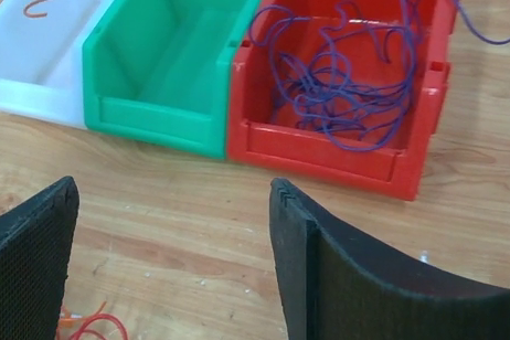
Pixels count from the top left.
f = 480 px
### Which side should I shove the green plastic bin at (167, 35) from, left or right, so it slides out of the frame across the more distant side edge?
left

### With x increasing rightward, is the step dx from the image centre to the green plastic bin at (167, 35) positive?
no

